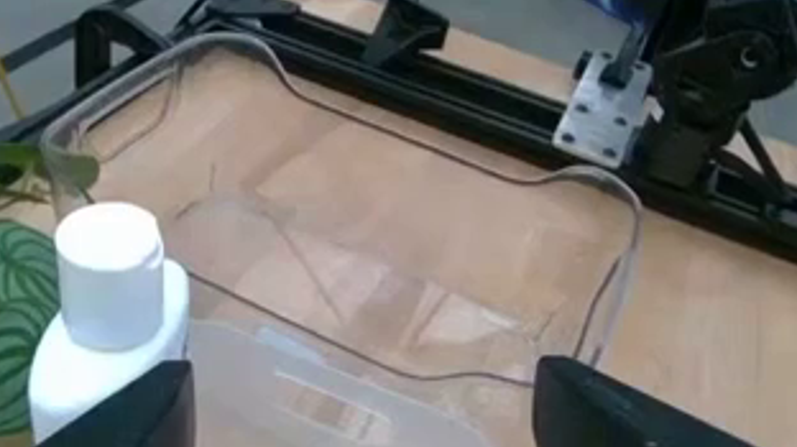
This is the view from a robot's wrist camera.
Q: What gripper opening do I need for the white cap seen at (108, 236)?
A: 25 mm
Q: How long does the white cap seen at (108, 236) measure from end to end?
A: 37 mm
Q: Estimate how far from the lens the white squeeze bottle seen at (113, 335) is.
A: 210 mm
